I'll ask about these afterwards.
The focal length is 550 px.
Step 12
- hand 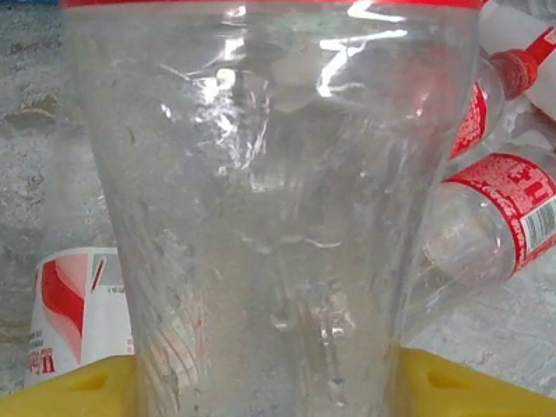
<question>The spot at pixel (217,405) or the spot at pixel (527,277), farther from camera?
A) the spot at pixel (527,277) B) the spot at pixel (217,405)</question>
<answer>A)</answer>
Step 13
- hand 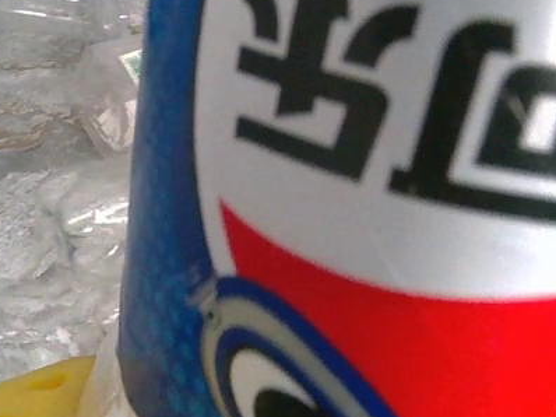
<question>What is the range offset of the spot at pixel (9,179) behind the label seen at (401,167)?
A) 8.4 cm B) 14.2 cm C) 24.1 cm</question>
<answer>C)</answer>
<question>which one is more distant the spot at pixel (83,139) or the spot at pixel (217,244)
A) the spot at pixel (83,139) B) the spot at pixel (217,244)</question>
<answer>A)</answer>
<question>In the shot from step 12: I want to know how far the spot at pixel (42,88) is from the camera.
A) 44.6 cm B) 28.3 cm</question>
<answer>B)</answer>
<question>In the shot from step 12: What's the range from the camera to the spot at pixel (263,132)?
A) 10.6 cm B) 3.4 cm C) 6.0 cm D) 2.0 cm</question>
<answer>C)</answer>
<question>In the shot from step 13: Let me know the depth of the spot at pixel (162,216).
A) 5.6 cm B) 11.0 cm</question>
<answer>A)</answer>
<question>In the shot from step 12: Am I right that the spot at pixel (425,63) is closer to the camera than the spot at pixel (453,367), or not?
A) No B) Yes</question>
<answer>B)</answer>
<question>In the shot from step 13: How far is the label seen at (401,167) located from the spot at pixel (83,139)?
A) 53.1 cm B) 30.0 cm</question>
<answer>B)</answer>
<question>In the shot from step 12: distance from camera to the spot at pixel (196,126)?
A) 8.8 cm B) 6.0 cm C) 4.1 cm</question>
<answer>B)</answer>
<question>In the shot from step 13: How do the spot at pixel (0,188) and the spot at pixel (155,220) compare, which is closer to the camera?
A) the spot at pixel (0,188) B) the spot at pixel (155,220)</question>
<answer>B)</answer>
